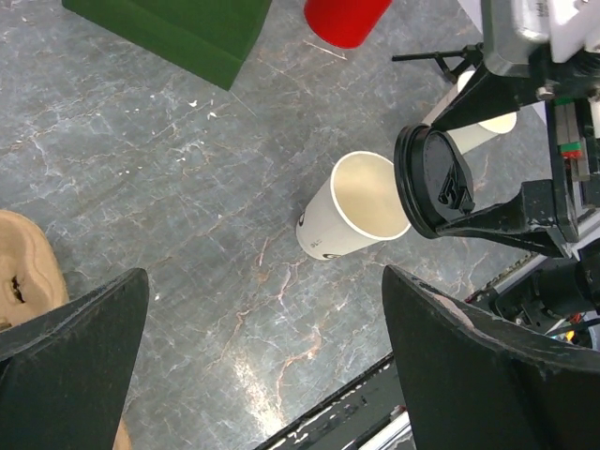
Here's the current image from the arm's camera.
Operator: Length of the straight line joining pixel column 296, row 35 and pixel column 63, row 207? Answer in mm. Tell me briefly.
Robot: The distance from pixel column 296, row 35 to pixel column 63, row 207 is 395 mm.
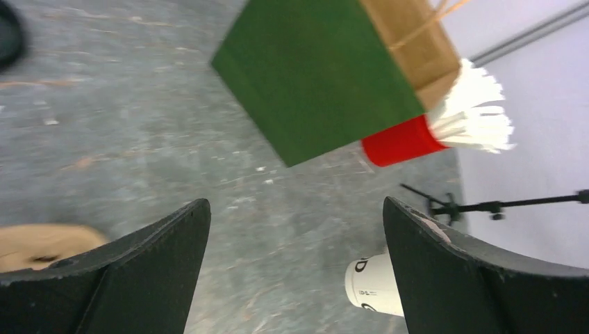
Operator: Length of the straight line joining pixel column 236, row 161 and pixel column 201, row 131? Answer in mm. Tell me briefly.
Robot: The distance from pixel column 236, row 161 to pixel column 201, row 131 is 67 mm.
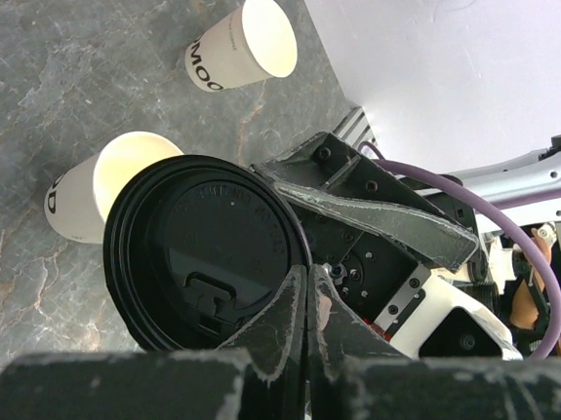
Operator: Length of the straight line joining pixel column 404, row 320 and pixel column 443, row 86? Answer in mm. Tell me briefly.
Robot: The distance from pixel column 404, row 320 to pixel column 443, row 86 is 618 mm.
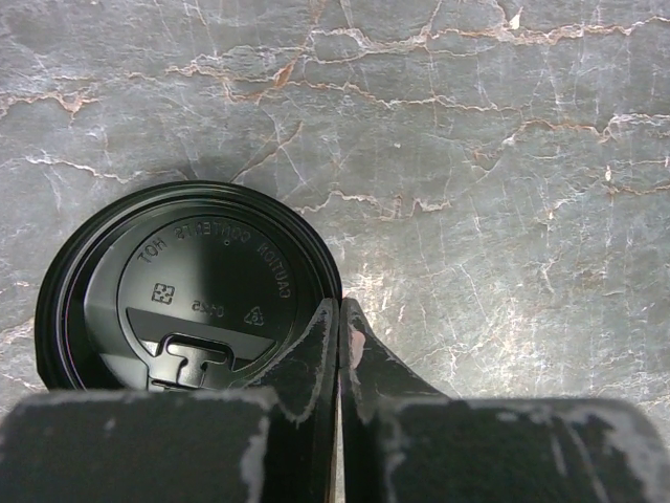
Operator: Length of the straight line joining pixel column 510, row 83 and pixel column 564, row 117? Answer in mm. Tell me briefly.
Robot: The distance from pixel column 510, row 83 to pixel column 564, row 117 is 30 mm.
